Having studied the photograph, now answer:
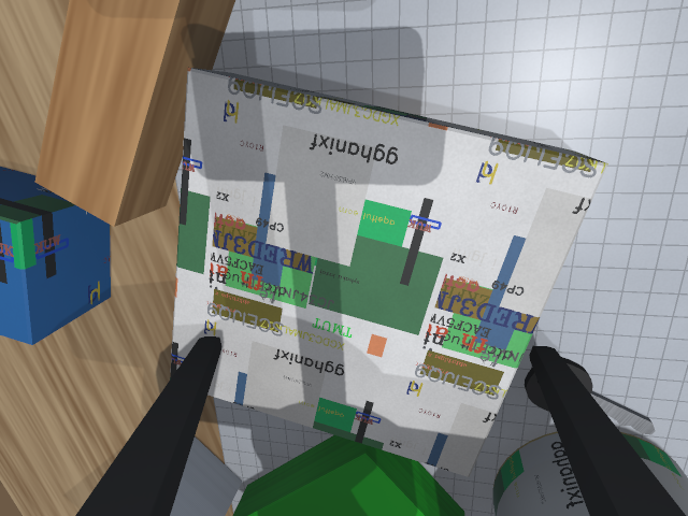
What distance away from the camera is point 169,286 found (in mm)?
185

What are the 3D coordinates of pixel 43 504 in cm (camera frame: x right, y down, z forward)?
(-18.3, 15.0, 25.9)

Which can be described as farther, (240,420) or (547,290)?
(240,420)

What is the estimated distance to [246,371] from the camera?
0.15m

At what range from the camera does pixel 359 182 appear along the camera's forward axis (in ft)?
0.40

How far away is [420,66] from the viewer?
136mm

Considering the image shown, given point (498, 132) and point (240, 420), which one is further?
point (240, 420)

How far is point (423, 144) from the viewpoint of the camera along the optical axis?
115 millimetres

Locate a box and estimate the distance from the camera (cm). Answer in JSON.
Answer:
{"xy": [366, 261], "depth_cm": 13.0}

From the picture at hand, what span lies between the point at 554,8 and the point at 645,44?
0.092ft

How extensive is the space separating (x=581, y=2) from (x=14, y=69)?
19.9 cm

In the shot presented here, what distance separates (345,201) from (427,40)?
58 mm

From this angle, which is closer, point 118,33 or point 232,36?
point 118,33

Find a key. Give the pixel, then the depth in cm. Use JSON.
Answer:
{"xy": [606, 403], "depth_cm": 16.0}

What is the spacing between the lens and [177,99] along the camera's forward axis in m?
0.14

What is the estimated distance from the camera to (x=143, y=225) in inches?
6.95

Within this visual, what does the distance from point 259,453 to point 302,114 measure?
16.5 cm

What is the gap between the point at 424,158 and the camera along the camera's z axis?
0.12 metres

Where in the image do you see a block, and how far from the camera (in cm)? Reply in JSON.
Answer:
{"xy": [125, 101], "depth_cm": 12.7}

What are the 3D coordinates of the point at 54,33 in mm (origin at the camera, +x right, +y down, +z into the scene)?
(-106, -82, 156)
